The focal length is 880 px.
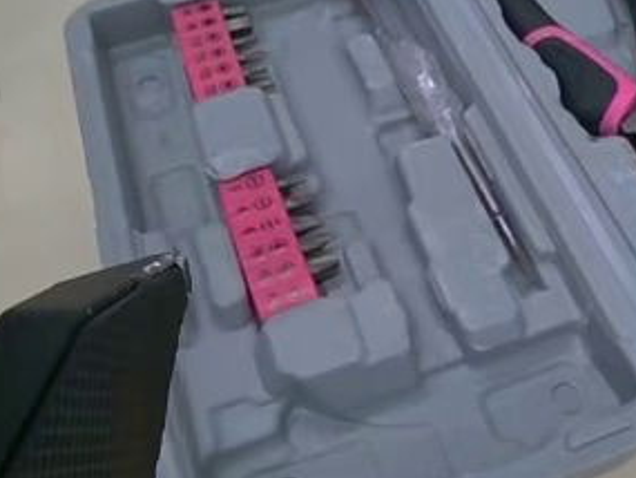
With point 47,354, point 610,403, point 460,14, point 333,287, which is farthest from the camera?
point 460,14

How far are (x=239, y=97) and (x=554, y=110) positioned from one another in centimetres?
9.2

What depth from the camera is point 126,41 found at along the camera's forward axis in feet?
0.97

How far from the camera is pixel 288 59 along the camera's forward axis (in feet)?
0.92

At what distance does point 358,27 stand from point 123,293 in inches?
8.36

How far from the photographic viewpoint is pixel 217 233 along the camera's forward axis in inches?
9.34

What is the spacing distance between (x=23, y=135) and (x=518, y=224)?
0.539 ft

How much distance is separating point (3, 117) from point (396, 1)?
0.14 metres

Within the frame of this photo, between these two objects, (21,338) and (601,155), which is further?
(601,155)

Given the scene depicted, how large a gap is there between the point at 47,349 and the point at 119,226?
0.17 m

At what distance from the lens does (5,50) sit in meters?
0.32

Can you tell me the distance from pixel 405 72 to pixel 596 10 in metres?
0.07

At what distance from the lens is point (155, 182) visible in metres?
0.26

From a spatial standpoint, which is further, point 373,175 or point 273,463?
point 373,175

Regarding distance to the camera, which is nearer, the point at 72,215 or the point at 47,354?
the point at 47,354

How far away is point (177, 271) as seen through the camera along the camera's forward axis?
0.341 feet

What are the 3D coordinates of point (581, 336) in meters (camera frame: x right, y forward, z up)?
(0.064, 0.209, -0.024)

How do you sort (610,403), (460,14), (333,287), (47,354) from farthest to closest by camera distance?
1. (460,14)
2. (333,287)
3. (610,403)
4. (47,354)

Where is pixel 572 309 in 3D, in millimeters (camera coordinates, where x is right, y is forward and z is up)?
(62, 212, -17)

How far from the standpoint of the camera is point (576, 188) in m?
0.23

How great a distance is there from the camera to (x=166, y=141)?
265 mm

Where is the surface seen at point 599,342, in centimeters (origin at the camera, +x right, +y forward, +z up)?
(6.7, 20.5, -2.5)

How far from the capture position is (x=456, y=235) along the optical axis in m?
0.23
